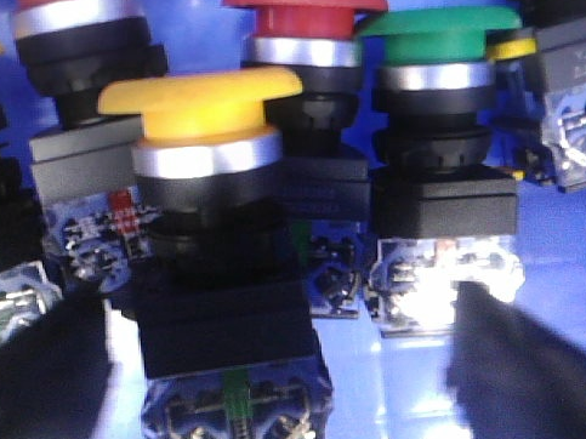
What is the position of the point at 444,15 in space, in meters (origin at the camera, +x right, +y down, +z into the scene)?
(0.032, -0.044, 0.128)

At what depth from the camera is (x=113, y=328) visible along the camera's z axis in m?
0.177

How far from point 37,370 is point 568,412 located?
71 mm

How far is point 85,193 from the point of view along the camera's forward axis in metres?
0.120

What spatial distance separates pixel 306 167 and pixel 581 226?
0.102 m

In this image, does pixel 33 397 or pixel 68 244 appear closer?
pixel 33 397

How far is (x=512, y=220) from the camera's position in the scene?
133mm

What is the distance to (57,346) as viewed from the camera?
0.304ft

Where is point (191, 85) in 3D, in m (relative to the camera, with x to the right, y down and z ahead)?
(-0.018, -0.024, 0.106)

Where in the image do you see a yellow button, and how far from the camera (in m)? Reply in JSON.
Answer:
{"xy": [203, 106], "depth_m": 0.109}

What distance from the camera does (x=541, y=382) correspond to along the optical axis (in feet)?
0.279

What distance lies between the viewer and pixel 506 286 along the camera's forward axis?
147 mm

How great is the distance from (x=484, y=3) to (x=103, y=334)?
0.439 ft

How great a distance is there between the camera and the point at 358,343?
0.186 metres

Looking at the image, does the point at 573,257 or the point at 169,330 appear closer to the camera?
the point at 169,330

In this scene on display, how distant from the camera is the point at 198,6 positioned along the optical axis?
16.0cm

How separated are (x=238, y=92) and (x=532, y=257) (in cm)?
12.0

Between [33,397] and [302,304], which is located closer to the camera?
[33,397]
